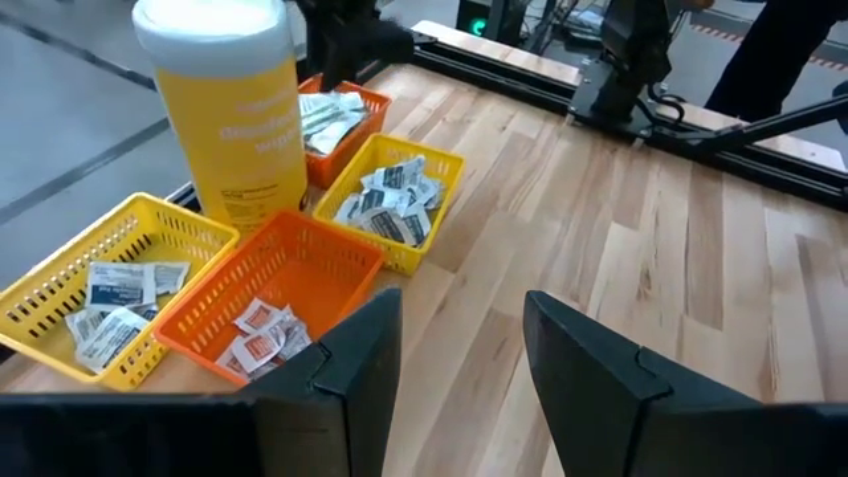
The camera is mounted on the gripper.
Q: Would the gripper have to move left or right to meet the yellow basket at (384,151)? Tell me briefly.
A: Left, judging by the image.
Q: does the gripper need to shift right to line up with the packet at (122,282)
(yes/no)
A: No.
Q: Say the depth of the orange basket at (301,265). I need it in mm. Tell me briefly.
A: Depth: 421 mm.
Q: Depth of the packet at (122,282) from the viewer (mm)? Tell me briefly.
A: 367 mm from the camera.
Q: How far must I push the gripper forward so the fingertips line up with the yellow basket at (384,151) (mm)? Tell me briefly.
A: 409 mm from the fingertips.
